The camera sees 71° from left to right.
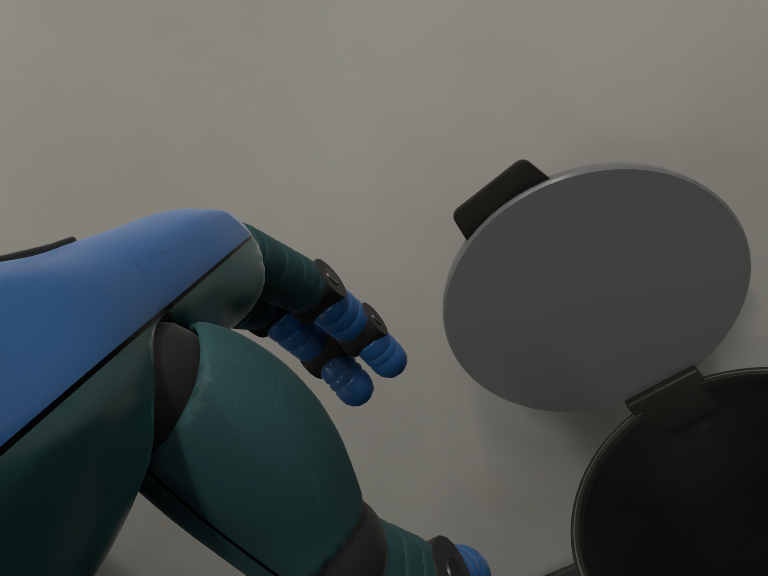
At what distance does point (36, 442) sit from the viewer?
0.056 meters

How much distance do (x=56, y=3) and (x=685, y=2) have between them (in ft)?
1.825

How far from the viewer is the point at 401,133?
0.515m

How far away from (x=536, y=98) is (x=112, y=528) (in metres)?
0.493

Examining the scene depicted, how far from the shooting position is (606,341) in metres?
0.475

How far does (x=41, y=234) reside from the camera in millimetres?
624

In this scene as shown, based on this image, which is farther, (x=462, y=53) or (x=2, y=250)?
(x=2, y=250)

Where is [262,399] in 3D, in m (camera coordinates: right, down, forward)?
(-0.019, 0.017, 0.084)

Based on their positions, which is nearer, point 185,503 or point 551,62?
point 185,503

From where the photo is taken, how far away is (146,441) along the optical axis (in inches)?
2.87

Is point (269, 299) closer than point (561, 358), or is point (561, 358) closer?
point (269, 299)

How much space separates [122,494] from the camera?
0.068 m

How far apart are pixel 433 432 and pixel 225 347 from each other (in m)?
0.615

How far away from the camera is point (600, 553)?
469 millimetres

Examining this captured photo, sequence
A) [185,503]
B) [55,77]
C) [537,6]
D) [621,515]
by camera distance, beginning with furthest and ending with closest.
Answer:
[55,77]
[621,515]
[537,6]
[185,503]

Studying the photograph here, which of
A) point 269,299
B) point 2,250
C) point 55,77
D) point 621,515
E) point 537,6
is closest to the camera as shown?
point 269,299

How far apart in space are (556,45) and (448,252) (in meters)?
0.213

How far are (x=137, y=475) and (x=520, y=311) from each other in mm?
416

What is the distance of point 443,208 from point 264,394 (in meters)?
0.473

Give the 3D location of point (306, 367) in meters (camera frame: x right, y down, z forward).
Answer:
(-0.028, 0.029, 0.198)

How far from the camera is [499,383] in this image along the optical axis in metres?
0.506

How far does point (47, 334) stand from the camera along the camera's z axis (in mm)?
64

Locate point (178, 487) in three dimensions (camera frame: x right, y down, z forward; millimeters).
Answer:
(-30, 29, 80)
